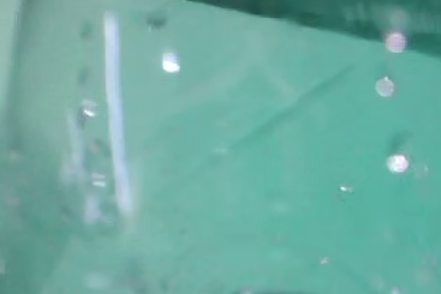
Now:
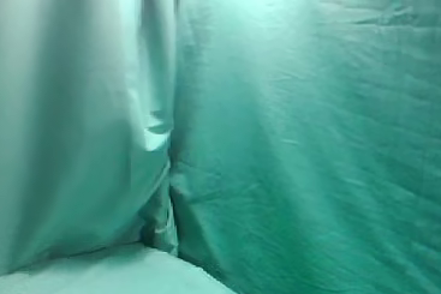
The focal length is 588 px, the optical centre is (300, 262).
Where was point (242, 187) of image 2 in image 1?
out of view
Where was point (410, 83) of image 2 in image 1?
out of view
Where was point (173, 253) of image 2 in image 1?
out of view
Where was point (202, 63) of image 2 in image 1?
out of view
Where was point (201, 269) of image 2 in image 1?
out of view
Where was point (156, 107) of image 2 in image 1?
out of view
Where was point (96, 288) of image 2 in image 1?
out of view
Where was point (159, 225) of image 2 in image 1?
out of view
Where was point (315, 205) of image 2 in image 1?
out of view
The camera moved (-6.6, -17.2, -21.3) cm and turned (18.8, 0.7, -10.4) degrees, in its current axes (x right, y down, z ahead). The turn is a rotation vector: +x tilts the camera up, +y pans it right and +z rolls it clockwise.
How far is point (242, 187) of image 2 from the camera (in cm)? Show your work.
Match in image 1: out of view, so can't triangulate
Estimated depth ≈ 89.9 cm
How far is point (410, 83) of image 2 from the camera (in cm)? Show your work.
Match in image 1: out of view, so can't triangulate
Estimated depth ≈ 67.9 cm
